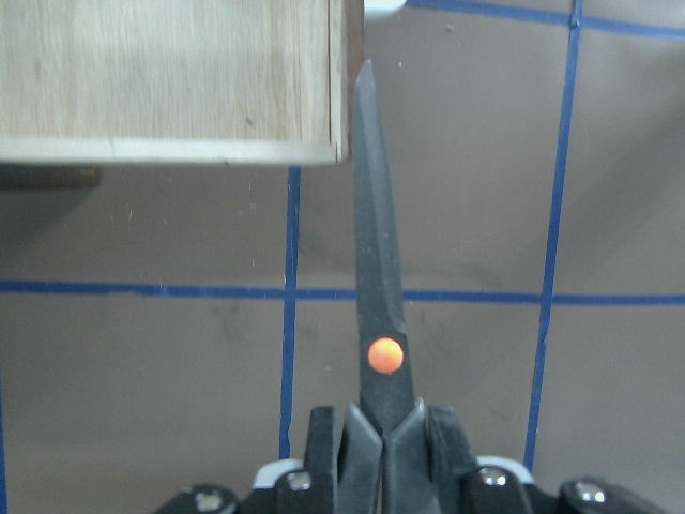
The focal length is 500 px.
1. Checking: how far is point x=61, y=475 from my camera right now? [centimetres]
42.1 cm, roughly.
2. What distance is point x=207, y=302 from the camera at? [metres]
Maybe 0.418 m.
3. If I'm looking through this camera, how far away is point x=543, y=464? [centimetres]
Roughly 48.8 cm.
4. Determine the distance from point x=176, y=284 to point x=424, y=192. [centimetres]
About 22.4 cm, straight-line.
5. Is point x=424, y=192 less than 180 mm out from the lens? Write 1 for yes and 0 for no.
0
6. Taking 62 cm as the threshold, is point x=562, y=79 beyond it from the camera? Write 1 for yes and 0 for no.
0
